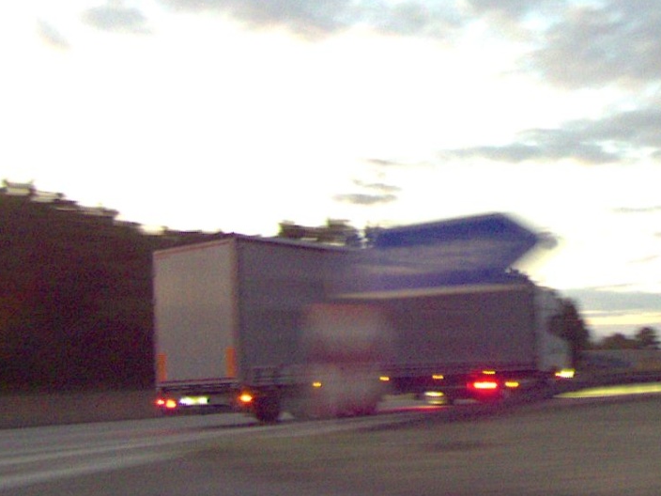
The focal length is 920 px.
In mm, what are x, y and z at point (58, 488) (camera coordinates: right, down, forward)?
(-2570, 2235, 9216)

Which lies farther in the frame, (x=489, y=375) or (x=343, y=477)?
(x=489, y=375)

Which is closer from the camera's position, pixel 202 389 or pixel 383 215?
pixel 383 215

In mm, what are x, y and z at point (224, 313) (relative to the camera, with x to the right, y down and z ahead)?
(-2075, 1283, 19206)

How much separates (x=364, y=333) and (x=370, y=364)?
339 mm

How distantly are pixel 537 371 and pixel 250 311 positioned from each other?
45.5 ft

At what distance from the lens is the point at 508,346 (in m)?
28.5

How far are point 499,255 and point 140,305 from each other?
9736 millimetres

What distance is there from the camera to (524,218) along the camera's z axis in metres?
11.0

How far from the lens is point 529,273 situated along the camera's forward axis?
35.7ft

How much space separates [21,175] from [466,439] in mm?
62056

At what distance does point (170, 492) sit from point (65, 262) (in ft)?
186

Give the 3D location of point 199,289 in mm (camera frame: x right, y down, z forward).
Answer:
(-2498, 816, 18718)

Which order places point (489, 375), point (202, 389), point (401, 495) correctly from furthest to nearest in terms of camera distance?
point (489, 375), point (202, 389), point (401, 495)

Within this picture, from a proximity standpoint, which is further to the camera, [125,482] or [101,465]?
[101,465]

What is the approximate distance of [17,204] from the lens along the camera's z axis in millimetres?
62207

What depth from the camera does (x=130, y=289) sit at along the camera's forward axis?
753 inches

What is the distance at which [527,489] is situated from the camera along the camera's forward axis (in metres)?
7.95

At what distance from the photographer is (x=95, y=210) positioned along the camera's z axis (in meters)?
74.6

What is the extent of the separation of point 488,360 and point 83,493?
1983 centimetres

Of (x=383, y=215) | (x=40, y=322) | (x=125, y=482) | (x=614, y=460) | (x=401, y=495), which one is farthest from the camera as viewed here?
(x=40, y=322)

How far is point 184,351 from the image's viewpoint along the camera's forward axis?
60.2ft

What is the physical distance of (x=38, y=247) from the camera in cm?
6238
